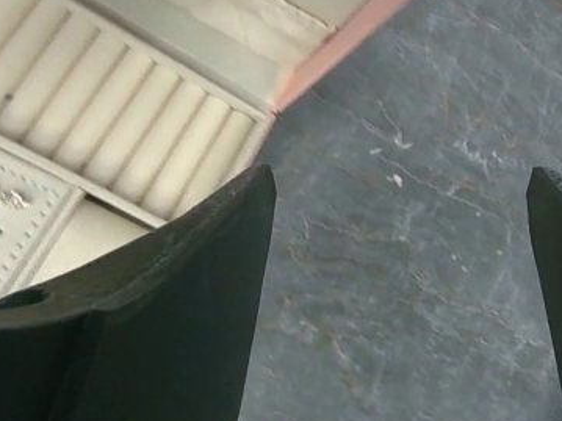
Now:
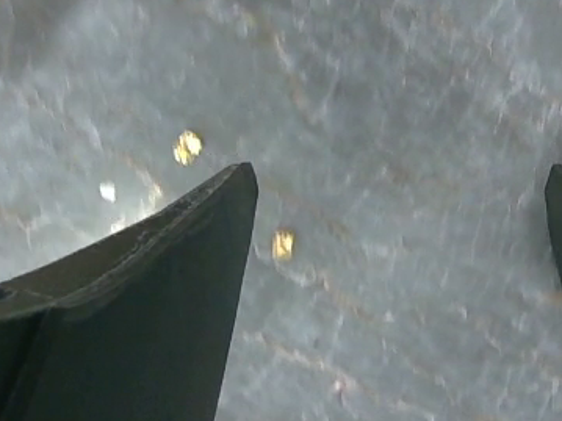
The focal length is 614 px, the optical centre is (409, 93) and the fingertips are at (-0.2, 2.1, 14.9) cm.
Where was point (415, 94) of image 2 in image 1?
[445, 365]
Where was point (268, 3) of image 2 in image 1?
[327, 312]
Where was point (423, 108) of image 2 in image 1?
[452, 376]
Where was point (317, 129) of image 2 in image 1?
[370, 411]
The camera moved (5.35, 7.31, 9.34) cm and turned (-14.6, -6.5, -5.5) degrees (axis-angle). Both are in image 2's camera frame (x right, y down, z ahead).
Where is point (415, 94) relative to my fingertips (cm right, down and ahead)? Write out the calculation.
In image 1: (445, 365)
Lens distortion: small
Without the rotation = (445, 365) rotated by (14.6, 6.5, 5.5) degrees = (493, 201)
Parallax in y = 201 - 94 = 107 px
Pixels from centre = 201 - 93 = 108 px
Depth = (focal length * move down - pixels from centre * move ahead) / parallax = (614 * 7.31 - 108 * 9.34) / 107 = (4488.34 - 1008.72) / 107 = 3479.62 / 107 = 32.5 cm
Right of the camera = (x - centre x) * depth / focal length = (415 - 409) * 32.5 / 614 = 0.3 cm
Down from the camera = (y - centre y) * depth / focal length = (94 - 93) * 32.5 / 614 = 0.1 cm
From the fingertips = (right, down, depth) - fingertips = (0.3, 0.1, 32.5) - (-0.2, 2.1, 14.9) = (0.5, -2.0, 17.6) cm
Would the fingertips close on that exact spot? no
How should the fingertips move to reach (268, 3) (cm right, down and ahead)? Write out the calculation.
In image 1: (327, 312)
Lens distortion: small
Without the rotation = (327, 312) rotated by (14.6, 6.5, 5.5) degrees = (388, 141)
Parallax in y = 141 - 3 = 138 px
Pixels from centre = 141 - 93 = 48 px
Depth = (focal length * move down - pixels from centre * move ahead) / parallax = (614 * 7.31 - 48 * 9.34) / 138 = (4488.34 - 448.32) / 138 = 4040.02 / 138 = 29.3 cm
Right of the camera = (x - centre x) * depth / focal length = (268 - 409) * 29.3 / 614 = -6.7 cm
Down from the camera = (y - centre y) * depth / focal length = (3 - 93) * 29.3 / 614 = -4.3 cm
From the fingertips = (right, down, depth) - fingertips = (-6.7, -4.3, 29.3) - (-0.2, 2.1, 14.9) = (-6.5, -6.4, 14.4) cm
Would the fingertips close on that exact spot? no
